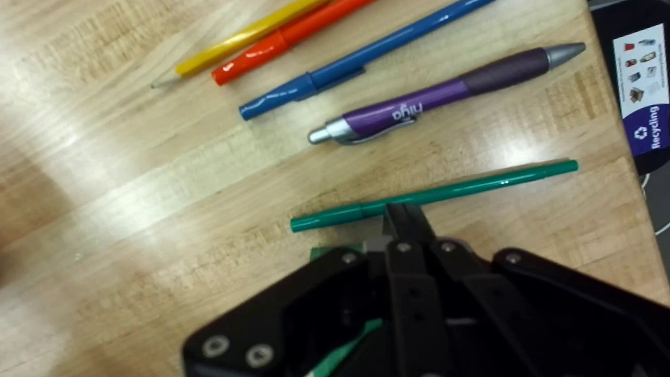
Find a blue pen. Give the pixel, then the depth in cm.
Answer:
(361, 58), 18.5 cm

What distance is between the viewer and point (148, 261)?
0.736ft

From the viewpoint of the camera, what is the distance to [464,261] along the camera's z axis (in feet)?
0.39

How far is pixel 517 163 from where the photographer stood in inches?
8.16

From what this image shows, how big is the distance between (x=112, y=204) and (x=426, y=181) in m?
0.17

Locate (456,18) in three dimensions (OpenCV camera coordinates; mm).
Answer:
(57, -81, 183)

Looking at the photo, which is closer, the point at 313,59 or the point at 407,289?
the point at 407,289

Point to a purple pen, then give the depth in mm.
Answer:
(413, 108), 187 mm

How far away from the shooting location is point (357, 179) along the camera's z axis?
0.21 m

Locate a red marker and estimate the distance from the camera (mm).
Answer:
(293,37), 183 mm

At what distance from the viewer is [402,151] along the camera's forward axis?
0.21 metres

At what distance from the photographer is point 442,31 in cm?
18.8

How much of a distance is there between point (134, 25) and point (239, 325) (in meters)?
0.17

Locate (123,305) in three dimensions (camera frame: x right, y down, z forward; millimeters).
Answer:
(-128, 70, 232)

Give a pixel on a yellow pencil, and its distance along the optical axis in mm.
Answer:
(245, 38), 184 mm

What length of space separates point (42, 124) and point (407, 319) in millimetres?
216

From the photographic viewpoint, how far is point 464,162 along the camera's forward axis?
20.7 cm

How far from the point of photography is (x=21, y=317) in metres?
0.23

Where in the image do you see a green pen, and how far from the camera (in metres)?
(450, 191), 0.204 metres

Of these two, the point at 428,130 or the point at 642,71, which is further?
the point at 642,71

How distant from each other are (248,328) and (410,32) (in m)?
0.15

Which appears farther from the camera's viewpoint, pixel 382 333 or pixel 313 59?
pixel 313 59
